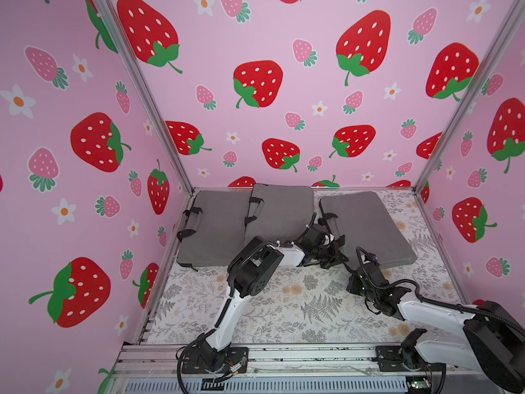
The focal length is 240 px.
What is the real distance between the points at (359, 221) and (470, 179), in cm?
44.3
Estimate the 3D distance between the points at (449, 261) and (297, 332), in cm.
72.5
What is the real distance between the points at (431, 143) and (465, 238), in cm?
43.2
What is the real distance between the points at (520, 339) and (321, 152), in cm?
89.6
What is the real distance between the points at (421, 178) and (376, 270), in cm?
74.2
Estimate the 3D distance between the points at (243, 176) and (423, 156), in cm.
87.3
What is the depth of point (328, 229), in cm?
104.4
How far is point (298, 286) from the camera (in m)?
0.913
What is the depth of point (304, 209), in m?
1.101
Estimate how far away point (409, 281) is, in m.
0.683
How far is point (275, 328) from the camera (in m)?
0.817
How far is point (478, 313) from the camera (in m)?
0.476
